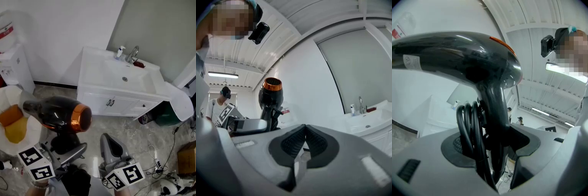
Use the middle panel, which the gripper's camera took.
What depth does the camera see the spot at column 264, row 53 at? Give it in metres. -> roughly 1.507m
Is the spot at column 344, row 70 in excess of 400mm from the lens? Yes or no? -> yes
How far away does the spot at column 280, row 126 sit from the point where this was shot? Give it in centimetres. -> roughly 112.7cm
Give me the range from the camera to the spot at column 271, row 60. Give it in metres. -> roughly 1.805m
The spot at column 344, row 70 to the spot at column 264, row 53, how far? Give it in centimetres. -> roughly 224.1cm
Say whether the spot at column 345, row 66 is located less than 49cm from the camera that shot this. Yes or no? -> no
